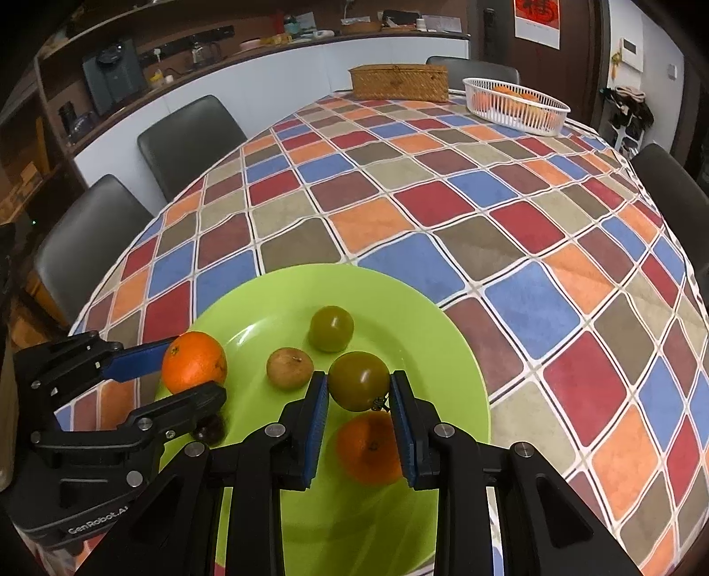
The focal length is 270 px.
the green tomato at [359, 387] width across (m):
0.028
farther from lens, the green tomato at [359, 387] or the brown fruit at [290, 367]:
brown fruit
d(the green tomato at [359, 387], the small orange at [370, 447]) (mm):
30
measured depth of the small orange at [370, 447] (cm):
11.2
